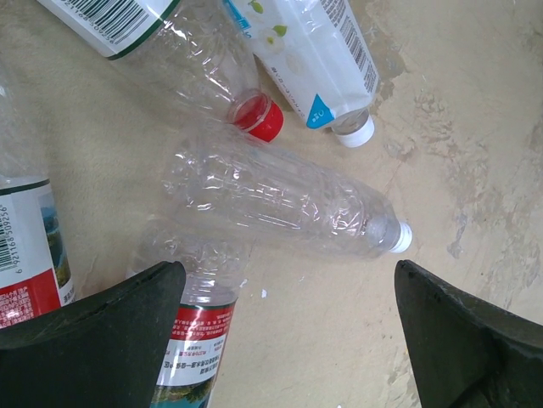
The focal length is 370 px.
<question>Range to pixel (243, 180)?
(1) 3.5 inches
(2) 7.8 inches
(3) 5.2 inches</question>
<answer>(2)</answer>
<question>Estimate, in the real 3D scene, the distance from pixel (439, 123) to pixel (19, 42).
(1) 3.5 inches
(2) 5.5 inches
(3) 14.1 inches
(4) 8.9 inches</question>
<answer>(3)</answer>
<question>Is pixel (397, 370) in front of pixel (19, 42), as seen from the camera?
(1) No
(2) Yes</question>
<answer>(1)</answer>
<question>Is pixel (439, 123) nearer to the point the photo was taken from than pixel (47, 23)?
(1) Yes
(2) No</question>
<answer>(2)</answer>
<question>What's the distance to pixel (242, 189) from the camera position?
(1) 14.2 inches
(2) 7.8 inches</question>
<answer>(2)</answer>
<question>For this image, determine the depth of pixel (273, 28).
(1) 0.8 inches
(2) 1.7 inches
(3) 7.7 inches
(4) 3.6 inches</question>
<answer>(3)</answer>
